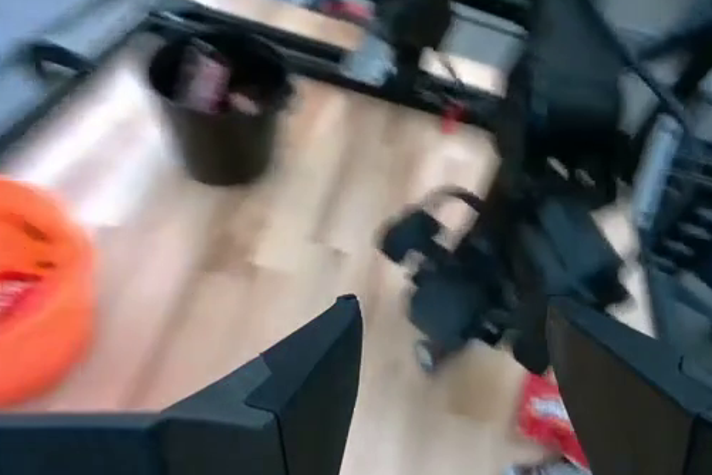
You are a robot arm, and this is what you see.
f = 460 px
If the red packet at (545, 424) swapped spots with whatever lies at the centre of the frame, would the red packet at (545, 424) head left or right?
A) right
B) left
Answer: B) left
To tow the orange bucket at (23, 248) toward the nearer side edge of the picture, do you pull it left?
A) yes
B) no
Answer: A) yes
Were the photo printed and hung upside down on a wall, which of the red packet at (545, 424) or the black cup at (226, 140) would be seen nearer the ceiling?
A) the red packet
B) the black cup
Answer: A) the red packet
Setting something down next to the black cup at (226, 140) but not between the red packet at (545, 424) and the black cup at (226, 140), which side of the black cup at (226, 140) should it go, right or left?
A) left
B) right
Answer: A) left
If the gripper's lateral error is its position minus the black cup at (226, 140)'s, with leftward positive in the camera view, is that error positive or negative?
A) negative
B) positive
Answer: A) negative
